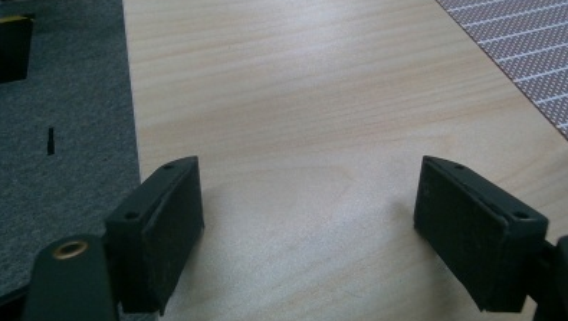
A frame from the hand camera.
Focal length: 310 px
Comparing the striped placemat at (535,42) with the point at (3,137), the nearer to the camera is the striped placemat at (535,42).
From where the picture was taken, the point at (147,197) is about 0.069 m away.
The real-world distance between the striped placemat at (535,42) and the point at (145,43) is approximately 0.186 m.
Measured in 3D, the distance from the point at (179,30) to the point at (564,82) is 0.177 m.
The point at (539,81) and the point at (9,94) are 1.335 m apart.
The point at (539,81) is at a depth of 0.137 m.
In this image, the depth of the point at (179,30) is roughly 0.150 m.
